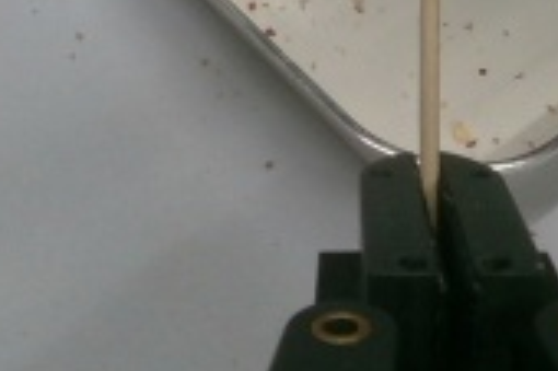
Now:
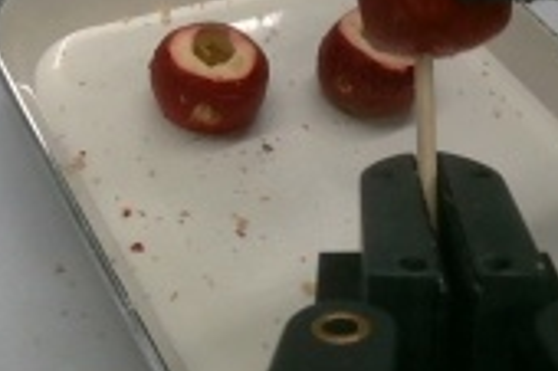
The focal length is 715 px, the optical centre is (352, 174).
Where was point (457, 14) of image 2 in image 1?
moved
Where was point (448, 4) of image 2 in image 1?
moved
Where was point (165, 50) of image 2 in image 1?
out of view
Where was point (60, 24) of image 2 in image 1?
out of view
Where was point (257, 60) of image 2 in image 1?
out of view
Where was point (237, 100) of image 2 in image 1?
out of view
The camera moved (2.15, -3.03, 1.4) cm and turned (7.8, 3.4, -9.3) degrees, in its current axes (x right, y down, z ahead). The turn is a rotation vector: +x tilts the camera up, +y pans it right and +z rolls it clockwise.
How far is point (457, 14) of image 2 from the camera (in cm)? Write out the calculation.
Same point in image 1: it moved, so can't triangulate
Depth by eye ≈ 9.1 cm
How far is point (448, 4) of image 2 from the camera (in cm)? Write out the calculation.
Same point in image 1: it moved, so can't triangulate
Depth by eye ≈ 9.0 cm
